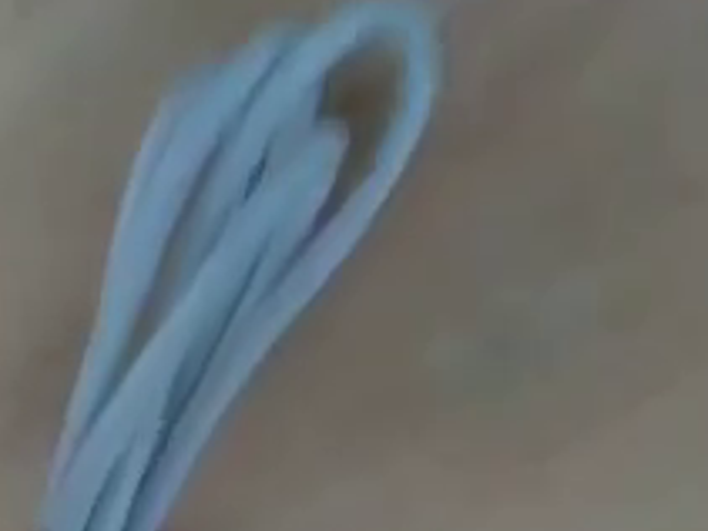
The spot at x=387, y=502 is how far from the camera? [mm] Close to 134 mm.
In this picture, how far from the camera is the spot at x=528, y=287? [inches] Looks like 5.0 in.
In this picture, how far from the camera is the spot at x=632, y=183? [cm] Looks like 12.4 cm.
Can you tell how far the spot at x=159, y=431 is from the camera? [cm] That's 12.2 cm.
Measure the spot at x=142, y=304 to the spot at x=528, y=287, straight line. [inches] Looks like 1.7 in.
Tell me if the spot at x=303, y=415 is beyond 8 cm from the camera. yep
